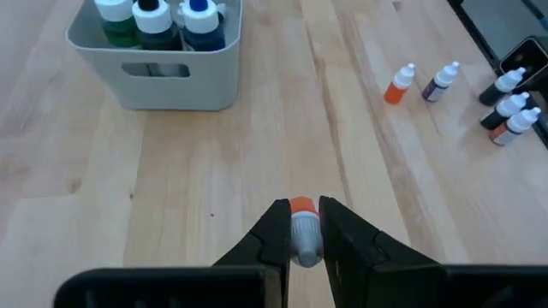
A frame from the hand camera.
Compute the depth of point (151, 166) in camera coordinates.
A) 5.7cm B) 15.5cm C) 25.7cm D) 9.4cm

C)

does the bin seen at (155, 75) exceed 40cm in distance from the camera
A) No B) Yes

A)

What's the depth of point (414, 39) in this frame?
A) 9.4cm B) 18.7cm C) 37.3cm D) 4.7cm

C)

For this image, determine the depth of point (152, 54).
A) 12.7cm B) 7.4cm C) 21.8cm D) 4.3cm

C)

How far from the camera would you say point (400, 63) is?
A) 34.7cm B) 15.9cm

A)

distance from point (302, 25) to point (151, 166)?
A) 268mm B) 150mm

A)

